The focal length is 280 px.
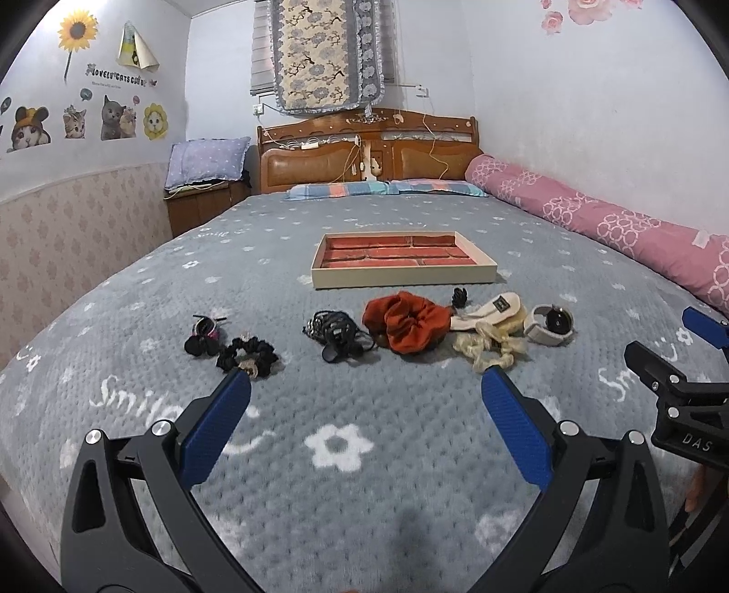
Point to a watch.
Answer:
(549, 324)

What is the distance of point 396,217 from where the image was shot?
1028mm

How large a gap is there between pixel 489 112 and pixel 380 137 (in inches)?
35.72

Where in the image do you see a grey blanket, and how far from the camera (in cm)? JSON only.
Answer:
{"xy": [365, 456], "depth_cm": 18.8}

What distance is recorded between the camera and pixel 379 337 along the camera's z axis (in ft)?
1.059

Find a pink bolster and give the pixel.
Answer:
(606, 224)

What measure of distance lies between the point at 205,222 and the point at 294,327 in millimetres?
1871

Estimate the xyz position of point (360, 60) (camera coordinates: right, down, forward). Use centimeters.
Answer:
(-2.8, -178.5, 165.5)

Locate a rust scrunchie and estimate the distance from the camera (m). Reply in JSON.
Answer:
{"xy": [406, 324], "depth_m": 0.297}

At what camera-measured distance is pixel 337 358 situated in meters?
0.307

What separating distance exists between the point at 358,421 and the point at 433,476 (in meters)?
0.081

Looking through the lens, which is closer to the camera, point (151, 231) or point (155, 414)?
point (155, 414)

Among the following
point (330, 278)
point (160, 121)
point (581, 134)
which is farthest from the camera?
point (160, 121)

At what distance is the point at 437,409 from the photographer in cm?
22.6

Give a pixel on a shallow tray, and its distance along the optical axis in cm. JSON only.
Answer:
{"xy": [403, 269], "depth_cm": 46.0}

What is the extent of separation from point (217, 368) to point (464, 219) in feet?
3.179

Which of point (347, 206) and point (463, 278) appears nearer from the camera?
point (463, 278)

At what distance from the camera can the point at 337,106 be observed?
1803 millimetres

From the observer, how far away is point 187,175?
65.62 inches

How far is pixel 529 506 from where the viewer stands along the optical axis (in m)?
0.128

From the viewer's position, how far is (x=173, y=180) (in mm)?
1661

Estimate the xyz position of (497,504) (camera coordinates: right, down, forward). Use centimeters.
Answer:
(9.2, 14.8, 13.6)

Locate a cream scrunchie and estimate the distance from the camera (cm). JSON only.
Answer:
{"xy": [490, 351], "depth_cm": 28.8}
